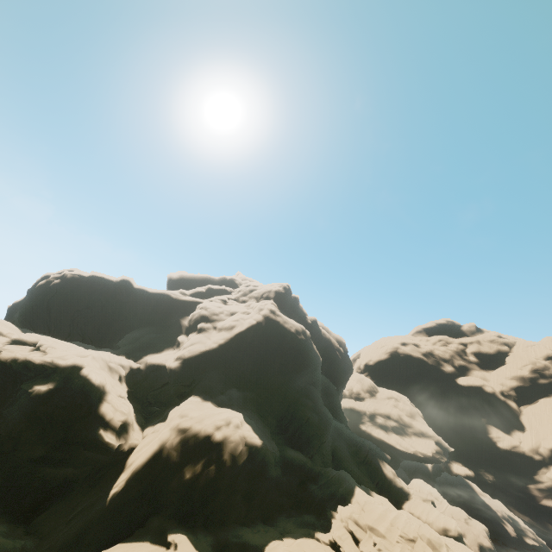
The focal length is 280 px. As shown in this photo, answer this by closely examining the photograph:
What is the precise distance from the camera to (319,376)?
47656 millimetres

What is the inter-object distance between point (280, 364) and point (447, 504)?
48.1m

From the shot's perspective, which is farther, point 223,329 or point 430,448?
point 430,448

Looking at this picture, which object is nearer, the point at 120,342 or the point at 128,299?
the point at 120,342

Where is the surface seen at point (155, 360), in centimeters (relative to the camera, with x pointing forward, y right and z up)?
(3362, -1466, -1025)

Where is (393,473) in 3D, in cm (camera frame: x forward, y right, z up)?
(4169, 1778, -2990)

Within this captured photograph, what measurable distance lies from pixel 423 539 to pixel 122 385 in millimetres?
29060

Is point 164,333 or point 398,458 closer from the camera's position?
point 164,333

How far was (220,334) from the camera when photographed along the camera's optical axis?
1543 inches

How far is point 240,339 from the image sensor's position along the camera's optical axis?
38.9 meters

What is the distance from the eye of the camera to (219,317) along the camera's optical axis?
44.0 metres

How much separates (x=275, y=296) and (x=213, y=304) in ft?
41.1

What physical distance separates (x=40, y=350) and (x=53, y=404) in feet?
22.4

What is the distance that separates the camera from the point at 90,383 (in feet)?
71.3

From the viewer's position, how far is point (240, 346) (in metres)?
38.8

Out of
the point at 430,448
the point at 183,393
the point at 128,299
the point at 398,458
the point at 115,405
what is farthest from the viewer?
the point at 398,458

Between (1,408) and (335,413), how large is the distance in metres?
50.8

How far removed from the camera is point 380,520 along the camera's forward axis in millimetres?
21344

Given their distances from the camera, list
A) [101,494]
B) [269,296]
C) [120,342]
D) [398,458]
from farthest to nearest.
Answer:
[398,458] → [269,296] → [120,342] → [101,494]

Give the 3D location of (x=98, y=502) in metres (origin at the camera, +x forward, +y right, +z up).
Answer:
(19.42, -12.47, -15.93)

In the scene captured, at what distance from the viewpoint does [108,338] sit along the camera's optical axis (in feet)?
144

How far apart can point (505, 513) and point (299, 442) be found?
6755cm

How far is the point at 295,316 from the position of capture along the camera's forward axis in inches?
2210
